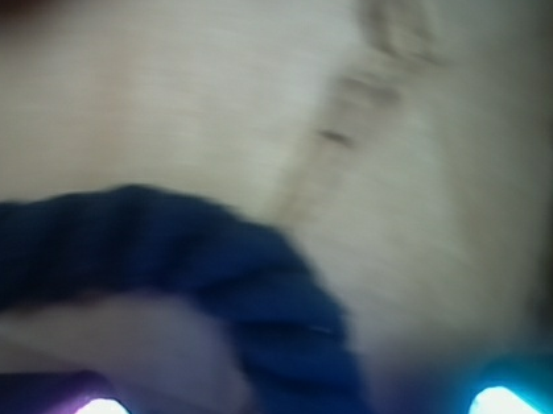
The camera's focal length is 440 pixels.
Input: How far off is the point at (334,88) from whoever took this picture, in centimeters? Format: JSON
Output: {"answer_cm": 10.5}
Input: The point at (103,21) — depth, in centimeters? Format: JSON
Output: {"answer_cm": 10.3}
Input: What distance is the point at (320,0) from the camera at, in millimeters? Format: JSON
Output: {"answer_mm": 105}
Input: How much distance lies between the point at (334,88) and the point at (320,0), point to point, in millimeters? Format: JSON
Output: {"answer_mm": 21}
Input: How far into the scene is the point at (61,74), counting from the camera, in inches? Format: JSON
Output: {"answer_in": 4.0}
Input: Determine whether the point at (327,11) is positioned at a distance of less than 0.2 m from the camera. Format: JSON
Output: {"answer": true}
